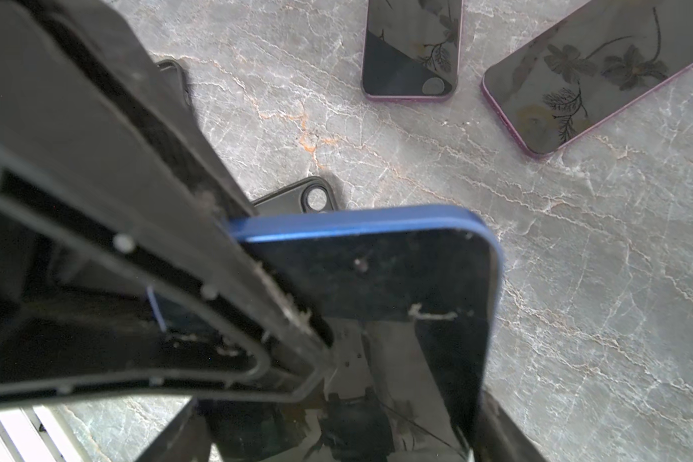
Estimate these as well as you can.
gripper lateral delta to the blue phone seen at [353, 460]: 0.5 cm right
